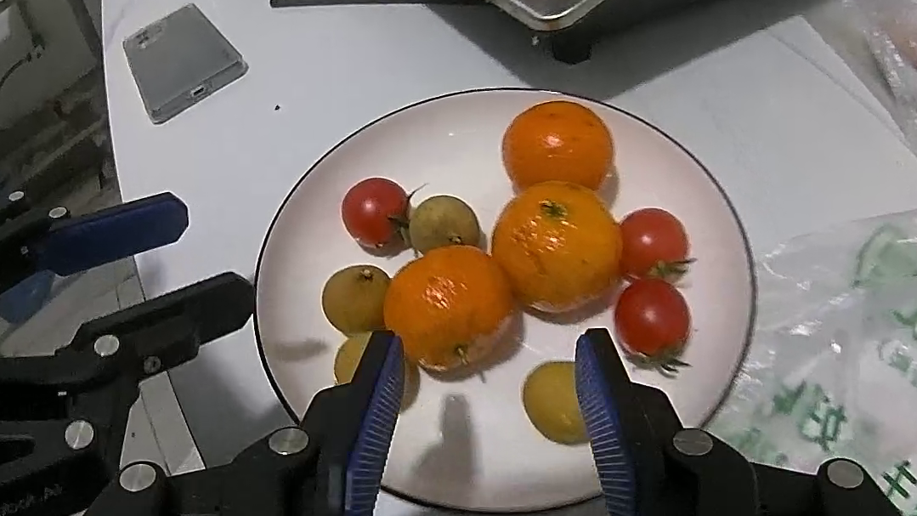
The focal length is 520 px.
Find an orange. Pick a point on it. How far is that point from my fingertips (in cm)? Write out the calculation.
Where the fingertips would meet: at (493, 349), depth ≈ 12.9 cm
Orange: at (555, 241), depth ≈ 16.3 cm
Forward = object depth - fingertip depth = 16.3 - 12.9 = 3.4 cm
Right of the fingertips ≈ 2.0 cm
Down from the fingertips ≈ -2.5 cm
Distance = sqrt(forward^2 + right^2 + down^2) = sqrt(3.4^2 + 2.0^2 + (-2.5)^2) = 4.7 cm
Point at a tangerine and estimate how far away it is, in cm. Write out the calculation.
Location: (446, 307)
Edges: (415, 259), (485, 356)
Size in pixels = sqrt((485 - 415)^2 + (356 - 259)^2) = 120 px
Actual size ≈ 3.7 cm
Distance = focal length * actual size / size in pixels = 520 * 3.7 / 120 = 16.0 cm
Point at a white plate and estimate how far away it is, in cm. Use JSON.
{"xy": [465, 445], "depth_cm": 15.6}
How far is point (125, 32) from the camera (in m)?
0.407
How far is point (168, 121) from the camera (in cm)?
29.7
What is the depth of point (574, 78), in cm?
29.5
